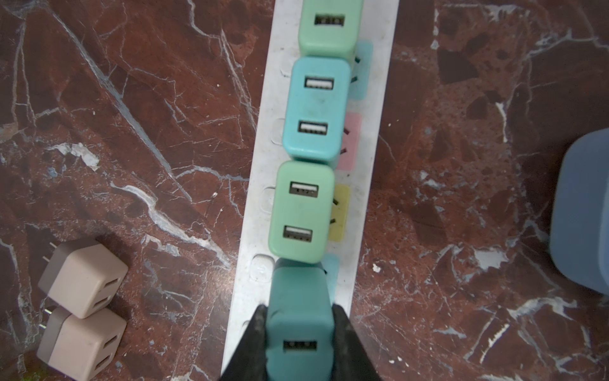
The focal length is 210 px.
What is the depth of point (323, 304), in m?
0.08
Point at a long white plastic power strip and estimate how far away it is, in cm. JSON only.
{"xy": [255, 230], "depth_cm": 14.2}
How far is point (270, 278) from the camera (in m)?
0.14
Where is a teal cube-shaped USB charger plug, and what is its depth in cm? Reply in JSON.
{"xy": [298, 290], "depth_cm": 9.0}
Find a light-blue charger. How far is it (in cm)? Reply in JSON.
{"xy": [316, 105], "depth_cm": 9.1}
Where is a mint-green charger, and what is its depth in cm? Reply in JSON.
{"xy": [329, 30], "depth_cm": 9.0}
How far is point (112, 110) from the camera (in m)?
0.19
